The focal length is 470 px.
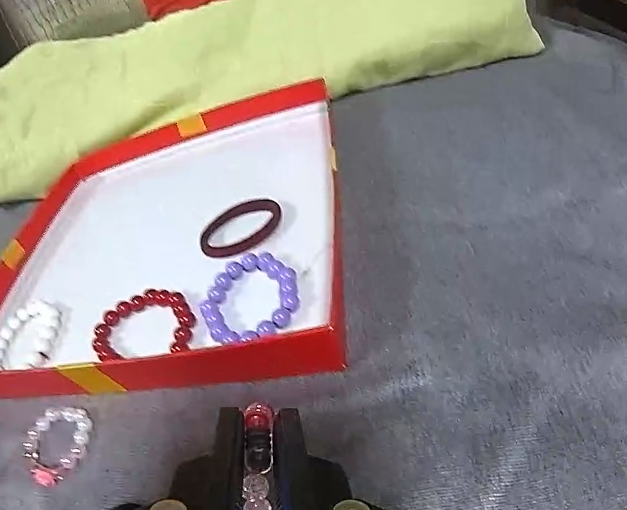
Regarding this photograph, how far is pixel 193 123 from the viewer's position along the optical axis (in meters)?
0.395

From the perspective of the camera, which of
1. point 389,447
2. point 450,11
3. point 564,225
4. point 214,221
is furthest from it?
point 450,11

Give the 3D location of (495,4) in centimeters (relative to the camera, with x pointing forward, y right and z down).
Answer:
(37.0, 17.5, -23.5)

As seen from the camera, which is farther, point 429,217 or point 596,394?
point 429,217

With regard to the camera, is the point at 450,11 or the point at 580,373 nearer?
the point at 580,373

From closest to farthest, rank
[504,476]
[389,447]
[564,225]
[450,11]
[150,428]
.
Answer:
[504,476]
[389,447]
[150,428]
[564,225]
[450,11]

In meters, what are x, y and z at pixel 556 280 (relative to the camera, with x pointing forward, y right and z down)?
(0.207, 0.119, 0.010)

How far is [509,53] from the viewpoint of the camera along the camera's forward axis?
1.328 feet

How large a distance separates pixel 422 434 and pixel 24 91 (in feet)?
1.930

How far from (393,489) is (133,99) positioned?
0.414 metres

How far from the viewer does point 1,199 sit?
0.441 metres

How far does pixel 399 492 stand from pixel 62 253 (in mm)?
309

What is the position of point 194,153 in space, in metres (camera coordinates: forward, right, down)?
(0.394, -0.102, -0.090)

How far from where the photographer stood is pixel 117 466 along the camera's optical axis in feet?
0.599

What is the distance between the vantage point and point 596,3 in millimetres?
753

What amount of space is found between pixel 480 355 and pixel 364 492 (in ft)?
0.246

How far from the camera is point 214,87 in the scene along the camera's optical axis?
42.4 centimetres

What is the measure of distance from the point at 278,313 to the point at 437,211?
0.112 m

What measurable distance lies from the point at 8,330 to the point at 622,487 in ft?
1.160

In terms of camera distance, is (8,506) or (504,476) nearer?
(504,476)

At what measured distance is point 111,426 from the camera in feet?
0.658

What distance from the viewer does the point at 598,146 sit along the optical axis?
28.0 centimetres

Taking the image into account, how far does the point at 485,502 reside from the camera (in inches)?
5.47
